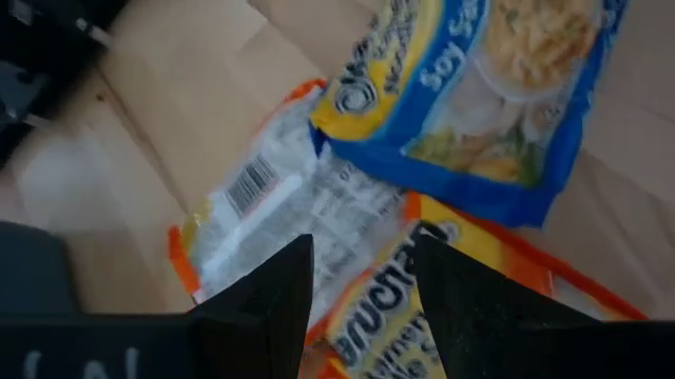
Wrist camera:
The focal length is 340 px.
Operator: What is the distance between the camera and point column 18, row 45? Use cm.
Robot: 29.8 cm
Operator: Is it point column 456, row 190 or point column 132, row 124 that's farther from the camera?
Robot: point column 132, row 124
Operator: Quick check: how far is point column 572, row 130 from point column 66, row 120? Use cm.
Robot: 39.5 cm
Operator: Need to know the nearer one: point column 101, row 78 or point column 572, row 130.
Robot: point column 572, row 130
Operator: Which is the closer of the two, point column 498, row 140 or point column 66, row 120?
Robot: point column 498, row 140
